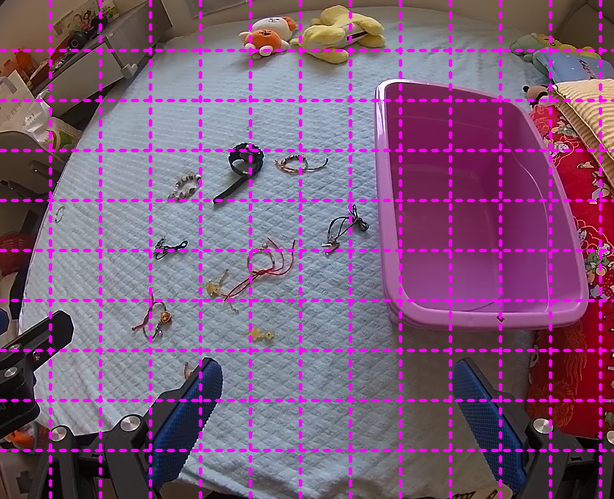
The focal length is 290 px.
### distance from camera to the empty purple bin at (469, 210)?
0.469 m

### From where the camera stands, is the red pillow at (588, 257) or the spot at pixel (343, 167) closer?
the red pillow at (588, 257)

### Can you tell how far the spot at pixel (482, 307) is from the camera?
0.399 m

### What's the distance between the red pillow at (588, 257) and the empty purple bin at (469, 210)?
0.245 m

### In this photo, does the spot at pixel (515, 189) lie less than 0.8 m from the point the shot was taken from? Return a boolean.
true

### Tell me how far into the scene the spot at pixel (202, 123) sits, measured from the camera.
0.648 m

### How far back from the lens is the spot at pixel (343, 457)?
0.338 m

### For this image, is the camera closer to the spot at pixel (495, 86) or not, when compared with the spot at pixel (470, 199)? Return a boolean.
false

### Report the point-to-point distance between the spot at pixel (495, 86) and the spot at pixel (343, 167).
0.554 m

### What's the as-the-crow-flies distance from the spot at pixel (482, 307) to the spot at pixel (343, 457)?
0.317 m

